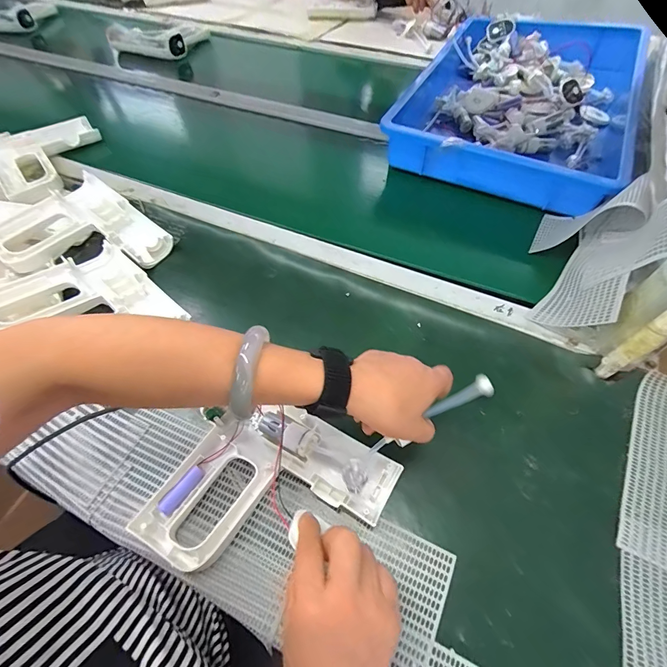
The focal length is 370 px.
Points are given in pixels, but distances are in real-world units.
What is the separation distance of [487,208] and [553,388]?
0.348 meters

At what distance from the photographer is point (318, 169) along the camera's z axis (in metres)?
1.133

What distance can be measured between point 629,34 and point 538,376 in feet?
2.687

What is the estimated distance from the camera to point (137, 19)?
1.191 metres

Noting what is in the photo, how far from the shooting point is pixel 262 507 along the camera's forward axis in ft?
1.233

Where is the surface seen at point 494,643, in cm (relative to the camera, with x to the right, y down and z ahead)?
(13.9, 26.7, 31.5)

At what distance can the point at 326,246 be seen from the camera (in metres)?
0.556

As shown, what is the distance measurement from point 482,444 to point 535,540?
0.098 m

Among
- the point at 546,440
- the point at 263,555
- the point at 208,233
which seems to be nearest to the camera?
the point at 263,555

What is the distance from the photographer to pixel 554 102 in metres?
0.682

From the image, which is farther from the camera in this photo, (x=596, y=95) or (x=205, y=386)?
(x=596, y=95)

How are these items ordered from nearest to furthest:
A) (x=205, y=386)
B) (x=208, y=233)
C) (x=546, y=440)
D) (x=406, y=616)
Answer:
(x=205, y=386) < (x=406, y=616) < (x=546, y=440) < (x=208, y=233)

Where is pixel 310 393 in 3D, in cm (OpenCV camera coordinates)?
(-1.6, 4.4, 26.8)

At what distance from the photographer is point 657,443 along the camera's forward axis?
0.395 meters

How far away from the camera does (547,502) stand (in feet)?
1.216

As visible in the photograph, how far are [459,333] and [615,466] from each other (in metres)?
0.213

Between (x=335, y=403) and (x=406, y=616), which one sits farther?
(x=406, y=616)

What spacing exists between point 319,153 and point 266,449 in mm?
950

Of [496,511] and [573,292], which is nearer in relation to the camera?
[496,511]

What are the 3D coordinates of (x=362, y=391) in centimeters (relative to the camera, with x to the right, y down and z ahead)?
(2.2, 4.4, 27.7)

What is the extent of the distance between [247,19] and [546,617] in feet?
5.299

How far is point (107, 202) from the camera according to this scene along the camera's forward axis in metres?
0.575

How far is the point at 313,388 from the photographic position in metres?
0.266
